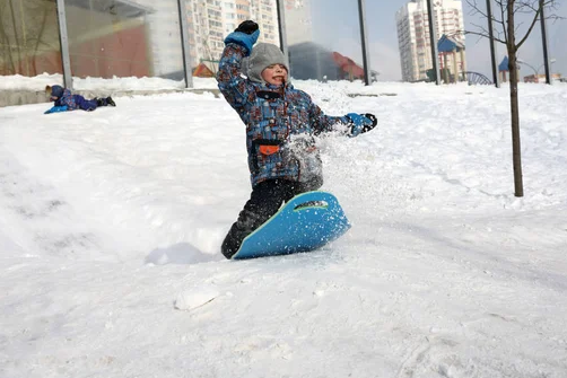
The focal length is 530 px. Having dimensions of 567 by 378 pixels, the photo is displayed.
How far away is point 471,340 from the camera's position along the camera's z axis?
1.70 metres

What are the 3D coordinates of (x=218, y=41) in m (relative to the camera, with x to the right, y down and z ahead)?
(-1.36, -3.11, 11.18)

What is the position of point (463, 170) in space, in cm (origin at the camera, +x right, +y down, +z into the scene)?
(227, -23, 662)

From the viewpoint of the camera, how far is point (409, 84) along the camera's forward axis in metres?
12.4

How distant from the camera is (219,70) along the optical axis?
3.47m

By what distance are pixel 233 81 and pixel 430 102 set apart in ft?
24.3

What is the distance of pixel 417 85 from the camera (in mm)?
12386

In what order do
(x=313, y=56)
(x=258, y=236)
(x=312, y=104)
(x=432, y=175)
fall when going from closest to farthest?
(x=258, y=236)
(x=312, y=104)
(x=432, y=175)
(x=313, y=56)

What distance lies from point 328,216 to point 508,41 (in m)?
3.96

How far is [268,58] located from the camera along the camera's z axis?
3494mm

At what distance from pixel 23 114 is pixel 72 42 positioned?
2.53 m

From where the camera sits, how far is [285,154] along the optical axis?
11.0 ft

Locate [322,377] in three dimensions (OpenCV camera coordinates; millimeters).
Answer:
(114, 549, 1543)

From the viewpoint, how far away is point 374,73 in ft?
39.2

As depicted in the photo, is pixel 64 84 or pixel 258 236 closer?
pixel 258 236

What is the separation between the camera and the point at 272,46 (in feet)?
11.7

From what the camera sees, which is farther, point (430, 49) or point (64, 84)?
point (430, 49)

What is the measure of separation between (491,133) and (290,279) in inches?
261

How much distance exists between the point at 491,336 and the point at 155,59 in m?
9.52

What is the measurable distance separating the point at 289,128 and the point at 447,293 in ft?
5.30

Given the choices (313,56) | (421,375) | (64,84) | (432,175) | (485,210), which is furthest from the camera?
(313,56)

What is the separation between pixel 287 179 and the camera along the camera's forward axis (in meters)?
3.36

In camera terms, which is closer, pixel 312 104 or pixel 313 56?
pixel 312 104
